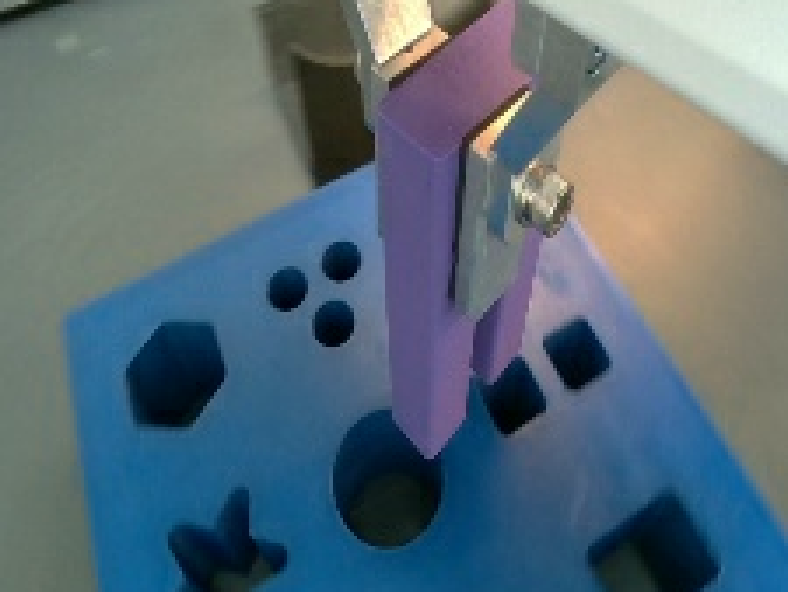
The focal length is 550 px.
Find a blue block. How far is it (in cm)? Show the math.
Pixel: (229, 429)
Edge pixels: (97, 544), (729, 455)
Size in the image = sqrt((729 - 97)^2 + (544 - 455)^2) = 638 px
Physical size ≈ 24.1 cm
Distance from the camera = focal length * physical size / size in the image = 550 * 24.1 / 638 = 20.8 cm
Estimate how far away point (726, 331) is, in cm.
29.6
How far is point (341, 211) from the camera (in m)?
0.266
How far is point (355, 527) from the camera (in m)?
0.249
